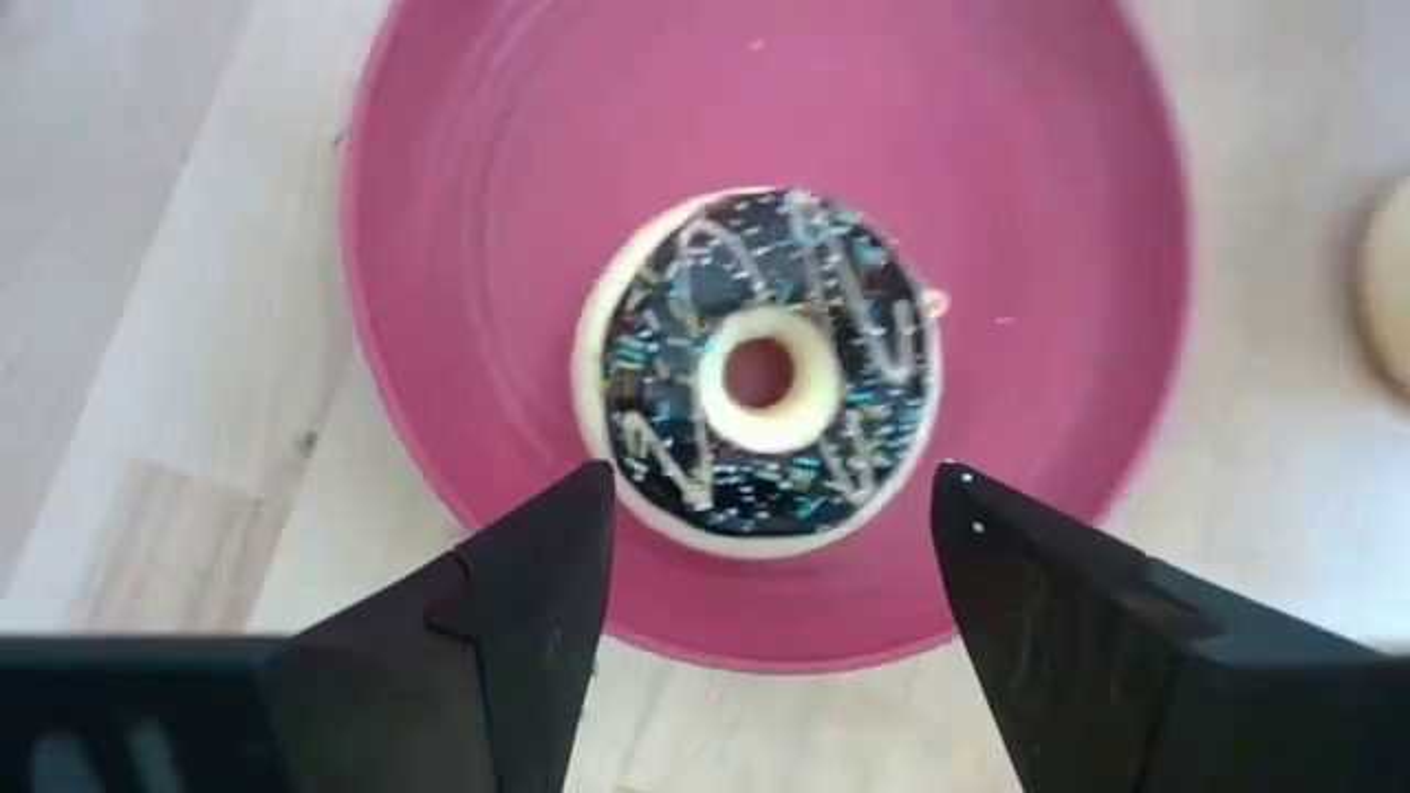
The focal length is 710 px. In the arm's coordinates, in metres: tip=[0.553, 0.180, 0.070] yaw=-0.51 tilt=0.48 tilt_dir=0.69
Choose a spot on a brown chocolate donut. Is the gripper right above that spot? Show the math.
Brown chocolate donut: at (761, 375)
Where the gripper would land: (716, 496)
Gap right in the image ≈ 0.010 m
Gap up in the image ≈ 0.026 m
Image right, in the arm's axes = (cos(yaw), sin(yaw)) = (cos(-0.51), sin(-0.51)) = (0.873, -0.488)
Image up, in the arm's axes = (-sin(yaw), cos(yaw)) = (0.488, 0.873)
Move = gap right × image right + gap up × image up = 0.010 × (0.873, -0.488) + 0.026 × (0.488, 0.873) = (0.021, 0.018) m
Target = tip + move = (0.553, 0.180) + (0.021, 0.018) = (0.574, 0.198) m
Distance to move = √(0.021² + 0.018²) = 0.028 m
Lined up (within 0.02 m)? 0.028 ≥ 0.02, so no
